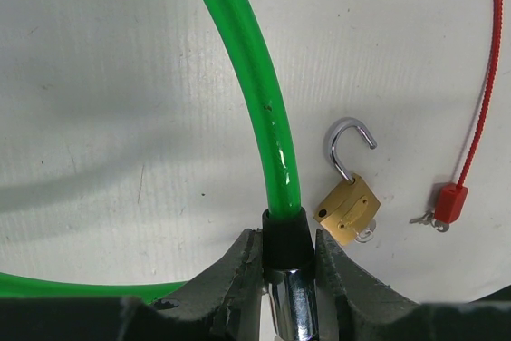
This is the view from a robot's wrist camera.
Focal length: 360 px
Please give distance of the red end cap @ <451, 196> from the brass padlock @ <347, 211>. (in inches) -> 4.8
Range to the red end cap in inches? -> 12.9
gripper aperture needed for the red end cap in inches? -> 1.0
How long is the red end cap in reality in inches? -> 1.5
